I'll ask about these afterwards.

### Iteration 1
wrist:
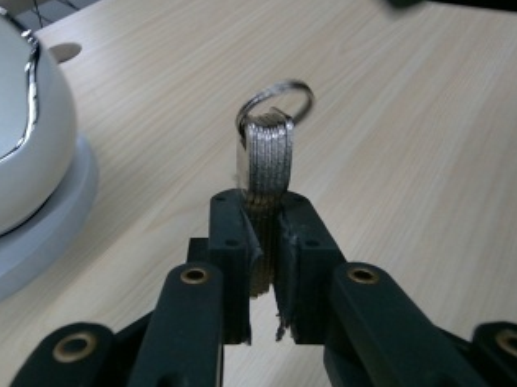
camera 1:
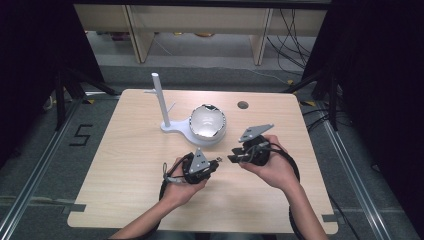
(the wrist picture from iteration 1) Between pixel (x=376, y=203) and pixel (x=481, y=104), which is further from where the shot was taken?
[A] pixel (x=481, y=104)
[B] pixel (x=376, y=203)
[A] pixel (x=481, y=104)
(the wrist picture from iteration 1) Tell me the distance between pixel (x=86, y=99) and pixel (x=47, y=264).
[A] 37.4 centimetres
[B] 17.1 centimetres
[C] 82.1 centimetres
[B] 17.1 centimetres

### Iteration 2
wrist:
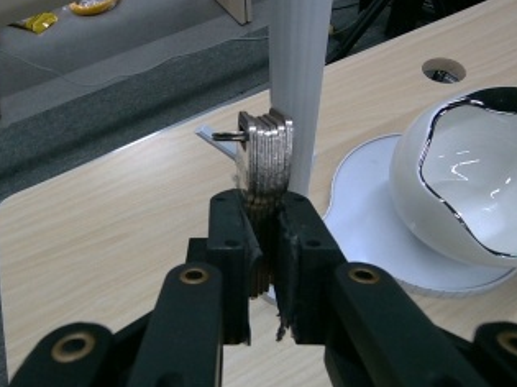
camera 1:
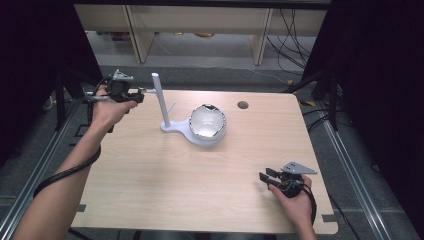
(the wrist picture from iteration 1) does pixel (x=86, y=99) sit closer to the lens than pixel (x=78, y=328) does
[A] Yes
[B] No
[B] No
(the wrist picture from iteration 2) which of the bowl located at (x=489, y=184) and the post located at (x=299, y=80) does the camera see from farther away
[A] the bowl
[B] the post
[A] the bowl
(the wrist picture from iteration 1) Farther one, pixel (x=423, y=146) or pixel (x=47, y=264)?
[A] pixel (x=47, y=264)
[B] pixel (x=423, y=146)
[B] pixel (x=423, y=146)
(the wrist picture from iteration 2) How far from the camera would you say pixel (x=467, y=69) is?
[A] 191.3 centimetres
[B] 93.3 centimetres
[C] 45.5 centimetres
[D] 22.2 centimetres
[C] 45.5 centimetres
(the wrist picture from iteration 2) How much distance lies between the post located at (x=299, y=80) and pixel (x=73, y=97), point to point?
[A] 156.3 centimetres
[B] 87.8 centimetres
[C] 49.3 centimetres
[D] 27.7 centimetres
[A] 156.3 centimetres
